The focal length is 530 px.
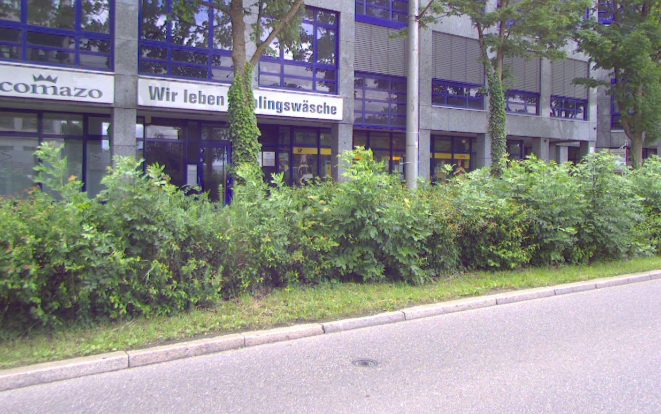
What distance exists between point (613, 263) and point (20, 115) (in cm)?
1556

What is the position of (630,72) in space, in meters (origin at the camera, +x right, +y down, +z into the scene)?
(10.65, -4.63, 19.29)

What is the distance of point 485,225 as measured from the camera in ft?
25.8

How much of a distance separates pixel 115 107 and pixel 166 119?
346 cm

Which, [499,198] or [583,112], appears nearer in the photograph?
[499,198]

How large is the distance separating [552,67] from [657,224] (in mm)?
16773

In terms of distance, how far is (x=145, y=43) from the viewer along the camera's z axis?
14372 millimetres

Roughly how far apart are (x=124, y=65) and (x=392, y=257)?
10.4 meters

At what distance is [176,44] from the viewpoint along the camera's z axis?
14.8 metres

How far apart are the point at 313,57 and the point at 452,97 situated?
6830 mm

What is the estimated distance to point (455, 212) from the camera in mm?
7536

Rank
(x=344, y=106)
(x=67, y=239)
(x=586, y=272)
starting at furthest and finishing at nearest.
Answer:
1. (x=344, y=106)
2. (x=586, y=272)
3. (x=67, y=239)

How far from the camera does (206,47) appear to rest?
15.3 m

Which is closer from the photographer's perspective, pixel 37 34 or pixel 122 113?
pixel 37 34

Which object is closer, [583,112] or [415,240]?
[415,240]

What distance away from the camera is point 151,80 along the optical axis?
14140mm

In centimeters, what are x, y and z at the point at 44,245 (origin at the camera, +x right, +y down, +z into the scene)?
(-241, 31, 432)

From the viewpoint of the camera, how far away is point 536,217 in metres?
8.26

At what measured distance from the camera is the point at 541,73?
24367 millimetres

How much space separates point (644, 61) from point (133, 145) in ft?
57.4

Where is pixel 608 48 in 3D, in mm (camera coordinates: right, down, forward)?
(9630, -5298, 18666)

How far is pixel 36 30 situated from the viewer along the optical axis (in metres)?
12.7

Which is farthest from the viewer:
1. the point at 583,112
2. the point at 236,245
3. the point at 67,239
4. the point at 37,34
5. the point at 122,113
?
the point at 583,112
